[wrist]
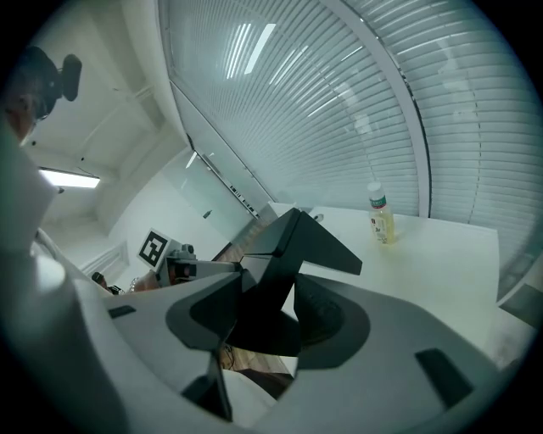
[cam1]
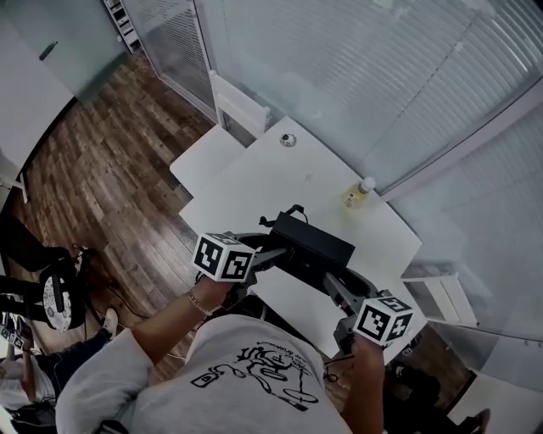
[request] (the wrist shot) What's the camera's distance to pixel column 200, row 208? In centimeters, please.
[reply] 272.9 cm.
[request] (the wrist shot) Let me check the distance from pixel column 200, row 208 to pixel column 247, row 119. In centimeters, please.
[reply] 263.8 cm.
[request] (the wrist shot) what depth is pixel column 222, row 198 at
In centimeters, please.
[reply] 292.2 cm.
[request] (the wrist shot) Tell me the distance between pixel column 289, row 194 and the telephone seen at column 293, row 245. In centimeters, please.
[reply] 86.0 cm.
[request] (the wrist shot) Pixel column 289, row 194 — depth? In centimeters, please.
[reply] 93.1 cm.
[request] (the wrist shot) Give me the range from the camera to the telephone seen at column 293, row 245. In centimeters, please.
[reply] 9.5 cm.
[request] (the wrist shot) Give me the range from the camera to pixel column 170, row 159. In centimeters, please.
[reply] 240.0 cm.
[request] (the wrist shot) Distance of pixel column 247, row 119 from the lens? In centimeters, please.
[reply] 60.1 cm.
